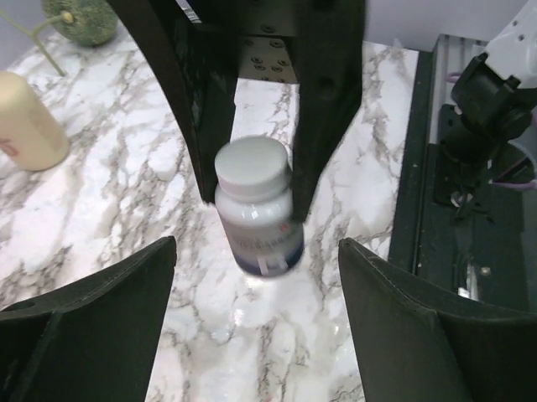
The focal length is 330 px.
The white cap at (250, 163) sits 5cm from the gripper's fingertips.
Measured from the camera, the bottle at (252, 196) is 17cm away.
